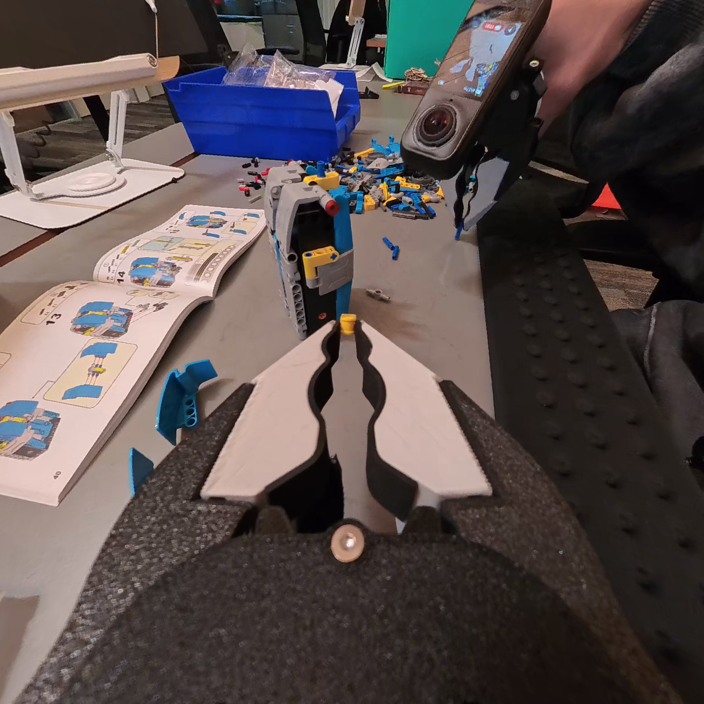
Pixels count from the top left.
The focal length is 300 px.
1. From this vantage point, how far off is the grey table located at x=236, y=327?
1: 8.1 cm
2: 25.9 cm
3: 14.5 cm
2: 25.9 cm
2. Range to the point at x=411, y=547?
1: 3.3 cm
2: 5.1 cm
2: 5.1 cm
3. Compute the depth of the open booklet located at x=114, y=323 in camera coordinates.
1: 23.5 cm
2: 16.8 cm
1: 23.5 cm
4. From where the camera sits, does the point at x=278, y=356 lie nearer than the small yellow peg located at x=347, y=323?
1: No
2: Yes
1: No
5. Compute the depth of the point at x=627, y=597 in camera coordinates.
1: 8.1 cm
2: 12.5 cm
2: 12.5 cm
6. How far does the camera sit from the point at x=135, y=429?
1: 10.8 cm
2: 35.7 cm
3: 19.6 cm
3: 19.6 cm
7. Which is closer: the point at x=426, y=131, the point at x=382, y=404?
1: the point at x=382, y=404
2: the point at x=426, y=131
1: the point at x=382, y=404
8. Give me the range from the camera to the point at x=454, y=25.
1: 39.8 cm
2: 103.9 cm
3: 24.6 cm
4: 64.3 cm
2: 103.9 cm
